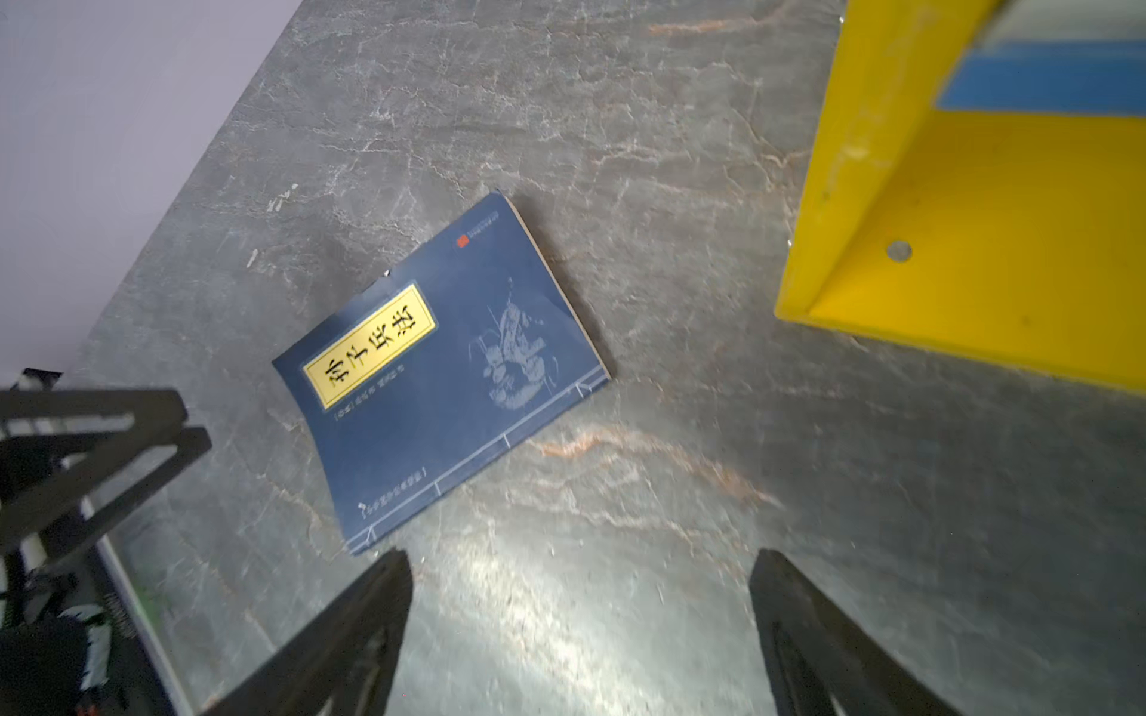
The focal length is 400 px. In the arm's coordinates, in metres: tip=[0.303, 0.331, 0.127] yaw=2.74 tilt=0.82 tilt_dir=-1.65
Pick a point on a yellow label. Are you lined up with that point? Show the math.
Yellow label: at (400, 324)
Where the gripper would land if lowered straight down: (649, 523)
Error right in the picture ≈ -0.150 m
Error up in the picture ≈ 0.108 m
Picture right, in the arm's axes = (cos(yaw), sin(yaw)) = (cos(2.74), sin(2.74)) = (-0.920, 0.391)
Picture up, in the arm's axes = (-sin(yaw), cos(yaw)) = (-0.391, -0.920)
Move = error right × picture right + error up × picture up = -0.150 × (-0.920, 0.391) + 0.108 × (-0.391, -0.920) = (0.096, -0.158) m
Goal = tip + move = (0.303, 0.331) + (0.096, -0.158) = (0.399, 0.173) m
Length of the move = √(0.096² + (-0.158)²) = 0.185 m
Lined up (within 0.02 m)? 0.185 ≥ 0.02, so no
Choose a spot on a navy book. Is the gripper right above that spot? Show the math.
Navy book: at (455, 356)
Where the gripper would land if lowered straight down: (649, 523)
Error right in the picture ≈ -0.110 m
Error up in the picture ≈ 0.086 m
Picture right, in the arm's axes = (cos(yaw), sin(yaw)) = (cos(2.74), sin(2.74)) = (-0.920, 0.391)
Picture up, in the arm's axes = (-sin(yaw), cos(yaw)) = (-0.391, -0.920)
Move = error right × picture right + error up × picture up = -0.110 × (-0.920, 0.391) + 0.086 × (-0.391, -0.920) = (0.068, -0.122) m
Goal = tip + move = (0.303, 0.331) + (0.068, -0.122) = (0.371, 0.209) m
Length of the move = √(0.068² + (-0.122)²) = 0.140 m
Lined up (within 0.02 m)? 0.140 ≥ 0.02, so no
